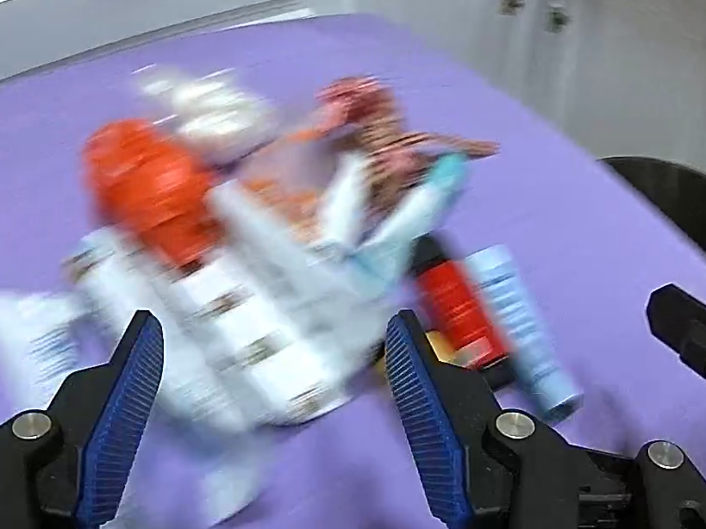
**Question:** Which one, the red cylinder located at (456, 304) or the orange-red wrapper, is not the rightmost of the two?
**Answer:** the orange-red wrapper

**Question:** Putting the red cylinder located at (456, 304) and the orange-red wrapper in a lunchbox without changing their sideways order in the image, on which side does the orange-red wrapper end up: right or left?
**Answer:** left

**Question:** If only the right half of the picture were kept, would the pale blue tube be cropped out?
**Answer:** no

